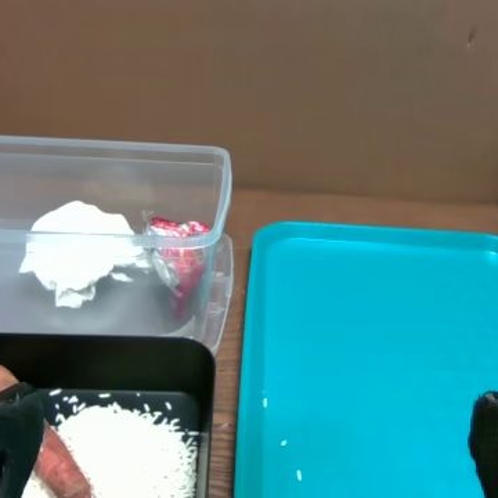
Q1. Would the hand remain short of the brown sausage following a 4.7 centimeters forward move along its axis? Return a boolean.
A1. true

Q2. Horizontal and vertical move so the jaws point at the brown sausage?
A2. left by 10.5 centimeters; down by 13.0 centimeters

